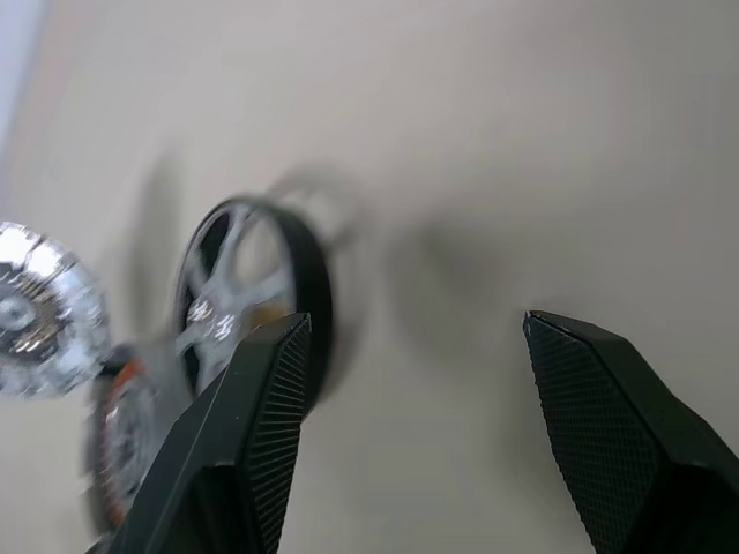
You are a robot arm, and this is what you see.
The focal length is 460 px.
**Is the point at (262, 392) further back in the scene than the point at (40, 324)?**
No.

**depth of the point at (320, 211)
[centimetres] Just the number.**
16

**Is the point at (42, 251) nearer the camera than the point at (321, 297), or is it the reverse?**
point at (321, 297)

